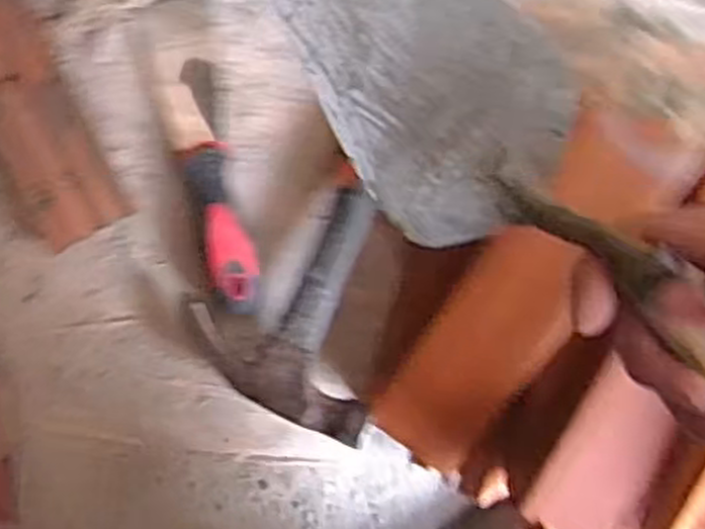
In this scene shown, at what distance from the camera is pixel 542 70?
315 mm

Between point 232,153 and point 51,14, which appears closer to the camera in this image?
point 51,14

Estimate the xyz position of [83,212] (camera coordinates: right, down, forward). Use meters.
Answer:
(-0.165, -0.032, 0.462)

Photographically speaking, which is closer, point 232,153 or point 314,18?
point 314,18

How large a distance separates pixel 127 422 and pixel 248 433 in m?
0.081

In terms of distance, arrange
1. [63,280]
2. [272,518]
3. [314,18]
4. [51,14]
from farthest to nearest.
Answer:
[272,518], [63,280], [51,14], [314,18]

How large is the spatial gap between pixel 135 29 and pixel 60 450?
0.280m

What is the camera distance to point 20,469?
0.493 m

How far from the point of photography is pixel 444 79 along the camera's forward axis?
0.303 metres

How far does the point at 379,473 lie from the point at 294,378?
0.119 m

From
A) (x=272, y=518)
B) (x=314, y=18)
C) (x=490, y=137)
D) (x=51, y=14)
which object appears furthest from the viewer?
(x=272, y=518)

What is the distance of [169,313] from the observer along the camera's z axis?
49.8cm

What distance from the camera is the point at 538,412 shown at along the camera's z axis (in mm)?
525

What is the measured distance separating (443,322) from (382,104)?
0.232m

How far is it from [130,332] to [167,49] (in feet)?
0.600

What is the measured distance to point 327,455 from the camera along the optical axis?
0.554 m

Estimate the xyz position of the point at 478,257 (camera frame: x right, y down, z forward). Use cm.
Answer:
(6.8, -0.4, 48.6)

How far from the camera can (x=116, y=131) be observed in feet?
1.544

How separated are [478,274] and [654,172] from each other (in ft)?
0.336

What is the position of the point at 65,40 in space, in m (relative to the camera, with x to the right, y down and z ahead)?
(-0.172, -0.135, 0.448)

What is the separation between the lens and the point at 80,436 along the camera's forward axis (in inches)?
19.84

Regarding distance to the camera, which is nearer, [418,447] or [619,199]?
[619,199]

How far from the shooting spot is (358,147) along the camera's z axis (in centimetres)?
29.7
